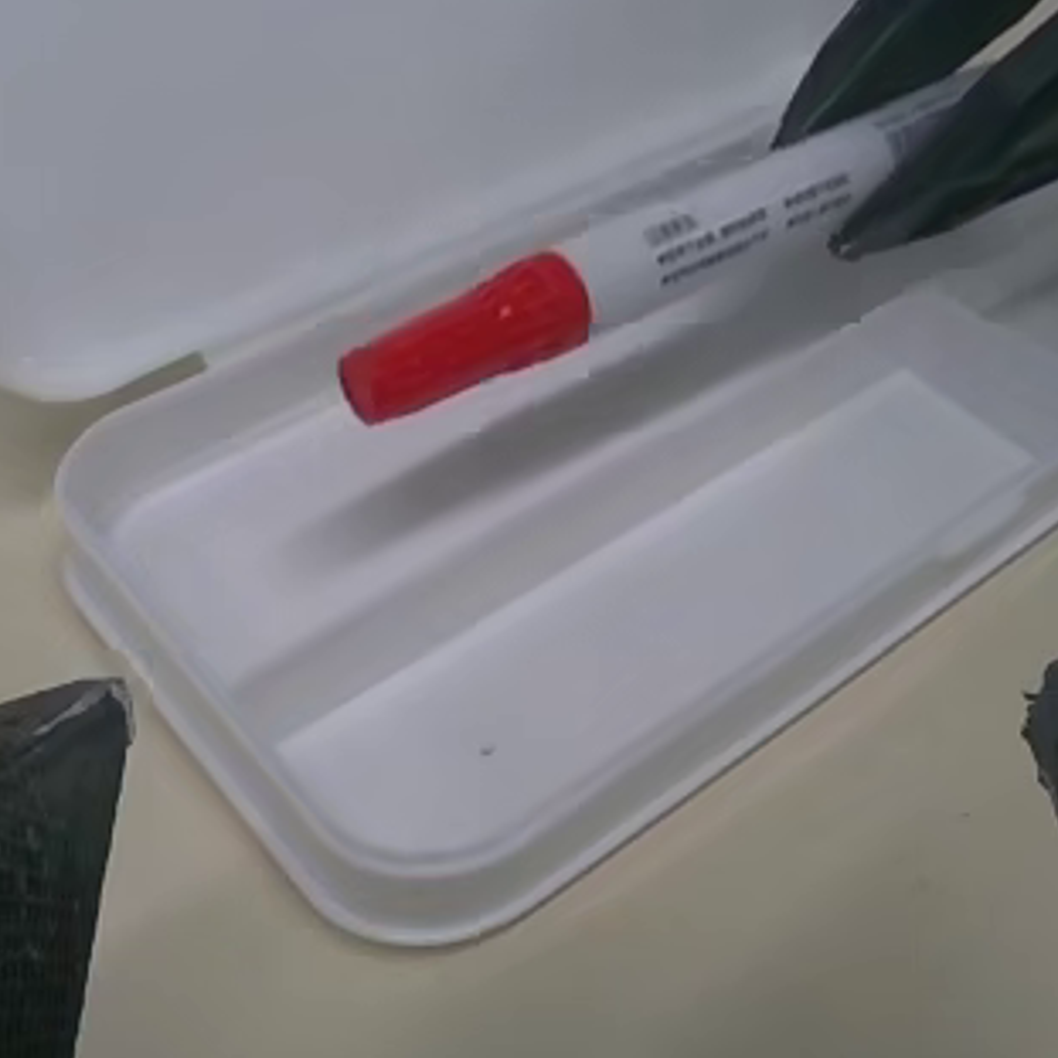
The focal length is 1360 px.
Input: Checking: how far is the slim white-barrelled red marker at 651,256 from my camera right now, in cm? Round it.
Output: 18
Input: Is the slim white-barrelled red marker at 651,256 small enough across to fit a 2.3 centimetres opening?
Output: yes
